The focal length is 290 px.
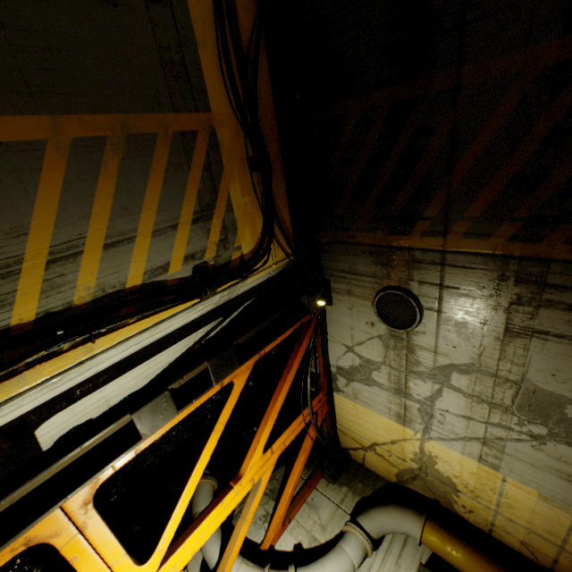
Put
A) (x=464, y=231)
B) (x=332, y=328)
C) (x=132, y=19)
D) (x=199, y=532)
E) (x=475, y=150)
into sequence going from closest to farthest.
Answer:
1. (x=132, y=19)
2. (x=475, y=150)
3. (x=464, y=231)
4. (x=199, y=532)
5. (x=332, y=328)

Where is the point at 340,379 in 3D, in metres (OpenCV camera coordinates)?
(1.25, 2.15, 6.59)

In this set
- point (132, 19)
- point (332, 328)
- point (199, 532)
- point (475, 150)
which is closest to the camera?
point (132, 19)

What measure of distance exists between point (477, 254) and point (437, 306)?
978 mm

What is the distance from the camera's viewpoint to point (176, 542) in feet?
14.0

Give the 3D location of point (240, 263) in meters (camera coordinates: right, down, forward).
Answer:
(-0.64, -0.32, 4.04)

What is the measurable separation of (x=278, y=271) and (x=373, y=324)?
79.7 inches

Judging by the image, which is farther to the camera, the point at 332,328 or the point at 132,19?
the point at 332,328

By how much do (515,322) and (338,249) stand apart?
108 inches

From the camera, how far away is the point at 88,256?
2691 mm

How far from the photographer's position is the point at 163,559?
410cm

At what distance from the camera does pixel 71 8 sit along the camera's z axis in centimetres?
231

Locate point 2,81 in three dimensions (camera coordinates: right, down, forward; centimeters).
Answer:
(-209, -150, 211)

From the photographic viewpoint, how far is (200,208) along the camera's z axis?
347cm

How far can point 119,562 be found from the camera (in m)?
3.50

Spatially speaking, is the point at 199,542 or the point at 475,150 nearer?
the point at 475,150

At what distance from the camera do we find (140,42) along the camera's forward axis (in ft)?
8.89

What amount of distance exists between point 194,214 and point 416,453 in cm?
628

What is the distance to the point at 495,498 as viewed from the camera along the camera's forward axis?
5082 millimetres

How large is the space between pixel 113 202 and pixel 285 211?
2488 millimetres

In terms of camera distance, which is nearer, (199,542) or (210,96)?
(210,96)

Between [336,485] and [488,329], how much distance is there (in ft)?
18.1

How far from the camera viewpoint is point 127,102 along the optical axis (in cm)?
271
